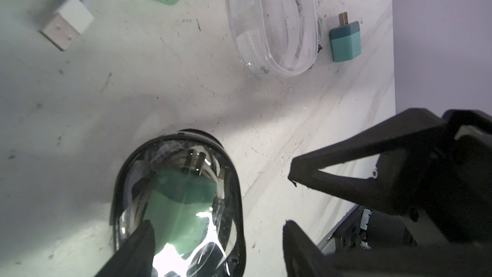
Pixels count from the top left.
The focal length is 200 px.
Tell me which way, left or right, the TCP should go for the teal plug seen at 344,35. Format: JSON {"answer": "right"}
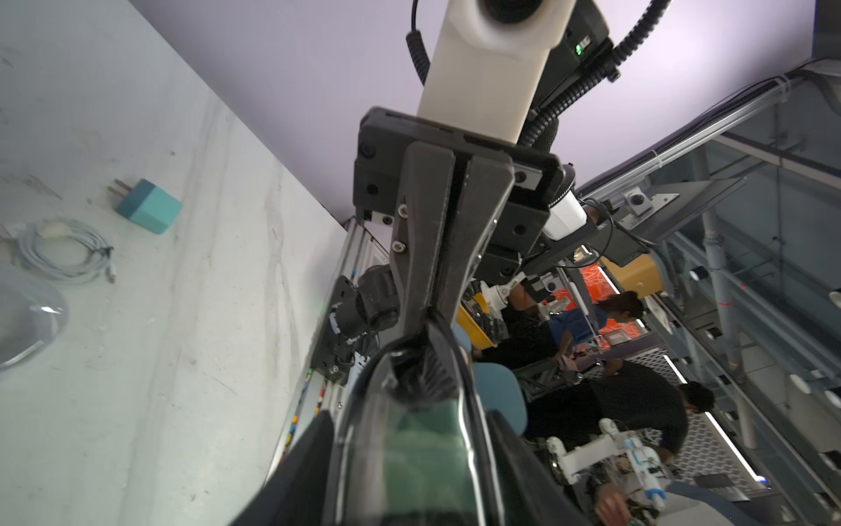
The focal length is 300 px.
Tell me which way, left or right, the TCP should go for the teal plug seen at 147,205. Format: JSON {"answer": "left"}
